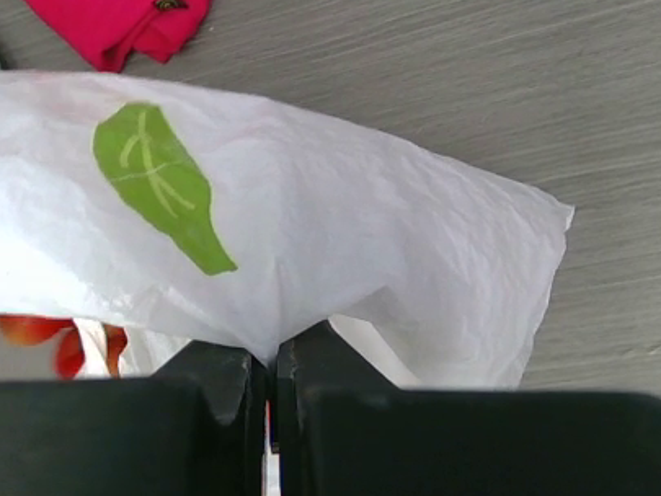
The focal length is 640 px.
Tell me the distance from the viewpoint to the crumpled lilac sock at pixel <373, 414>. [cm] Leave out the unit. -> Not in the image
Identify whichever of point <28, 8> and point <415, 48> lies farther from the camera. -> point <28, 8>
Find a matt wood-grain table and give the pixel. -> <549, 22>
